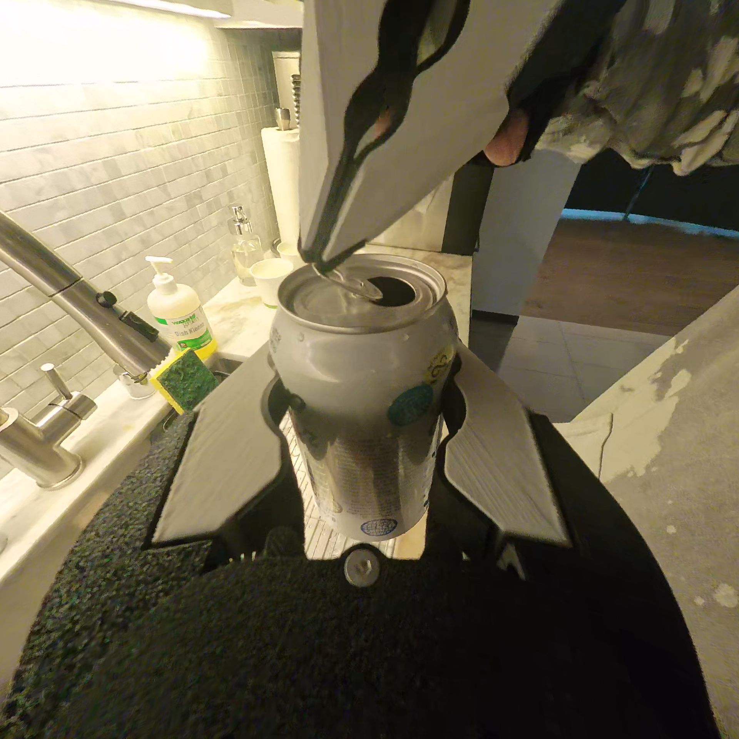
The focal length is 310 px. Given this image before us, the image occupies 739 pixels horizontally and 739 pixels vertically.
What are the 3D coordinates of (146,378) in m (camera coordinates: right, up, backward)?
(-0.382, -0.016, -0.532)

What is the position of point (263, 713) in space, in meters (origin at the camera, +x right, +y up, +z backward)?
(-0.013, -0.042, -0.038)

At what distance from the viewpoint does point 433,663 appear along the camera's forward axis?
0.042m

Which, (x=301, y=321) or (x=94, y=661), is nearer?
(x=94, y=661)

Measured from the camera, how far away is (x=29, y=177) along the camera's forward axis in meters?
0.400

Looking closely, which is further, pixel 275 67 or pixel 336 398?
pixel 275 67

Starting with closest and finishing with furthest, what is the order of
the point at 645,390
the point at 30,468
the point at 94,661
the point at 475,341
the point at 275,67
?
the point at 94,661 < the point at 645,390 < the point at 30,468 < the point at 275,67 < the point at 475,341

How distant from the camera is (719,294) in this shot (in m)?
2.457

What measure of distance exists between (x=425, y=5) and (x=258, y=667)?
0.158 meters

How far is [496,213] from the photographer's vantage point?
5.644 feet

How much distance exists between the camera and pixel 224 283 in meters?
0.802

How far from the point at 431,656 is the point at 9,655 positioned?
628mm

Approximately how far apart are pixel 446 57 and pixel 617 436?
0.244 metres

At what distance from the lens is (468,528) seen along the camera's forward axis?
6.8 centimetres

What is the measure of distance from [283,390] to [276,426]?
0.070ft

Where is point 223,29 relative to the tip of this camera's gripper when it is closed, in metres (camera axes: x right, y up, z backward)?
(-0.305, 0.698, -0.496)

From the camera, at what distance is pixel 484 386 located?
10.1 centimetres

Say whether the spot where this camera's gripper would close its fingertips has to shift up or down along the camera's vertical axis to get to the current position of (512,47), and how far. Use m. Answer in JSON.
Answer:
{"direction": "up", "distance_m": 0.068}

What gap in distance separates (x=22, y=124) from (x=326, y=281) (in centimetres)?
57.1

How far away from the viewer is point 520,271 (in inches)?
75.36

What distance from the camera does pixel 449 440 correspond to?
8.4 cm

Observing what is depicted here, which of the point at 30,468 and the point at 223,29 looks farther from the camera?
the point at 223,29

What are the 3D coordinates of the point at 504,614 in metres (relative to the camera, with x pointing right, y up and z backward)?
(0.020, -0.037, -0.047)

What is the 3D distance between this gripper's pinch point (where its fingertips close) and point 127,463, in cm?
52.0

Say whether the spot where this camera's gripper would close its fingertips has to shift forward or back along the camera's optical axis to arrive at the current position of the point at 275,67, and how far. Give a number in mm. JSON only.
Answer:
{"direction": "forward", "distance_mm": 603}

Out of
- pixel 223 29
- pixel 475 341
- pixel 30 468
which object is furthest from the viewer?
pixel 475 341

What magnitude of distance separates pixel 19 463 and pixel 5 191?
13.16 inches
